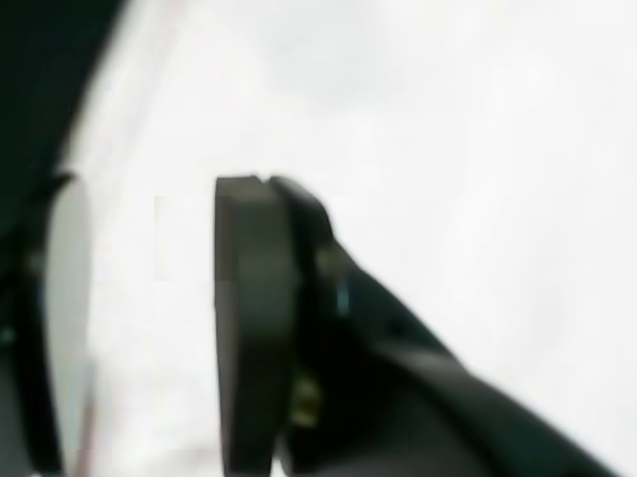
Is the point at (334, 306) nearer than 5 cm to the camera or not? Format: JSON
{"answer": false}
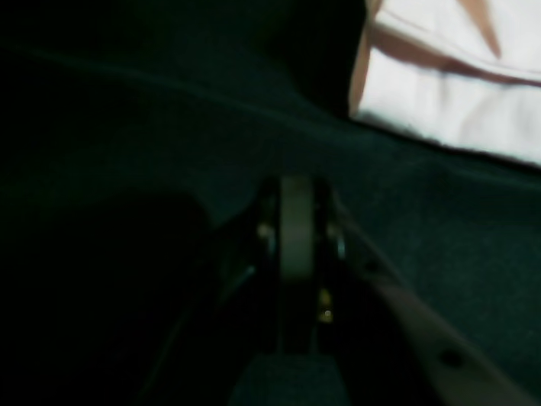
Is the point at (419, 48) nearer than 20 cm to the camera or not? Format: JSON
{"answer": true}
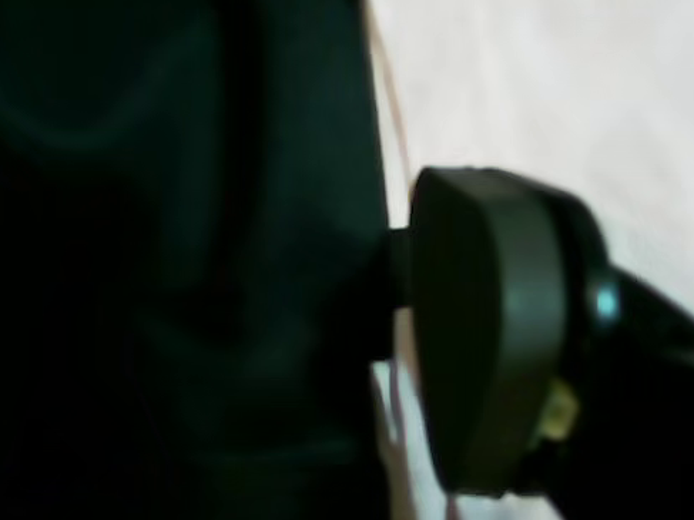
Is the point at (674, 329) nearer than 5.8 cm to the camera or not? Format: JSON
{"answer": false}
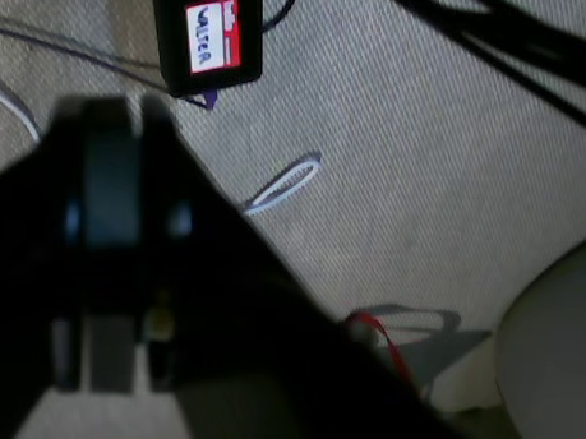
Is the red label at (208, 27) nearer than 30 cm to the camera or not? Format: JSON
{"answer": false}
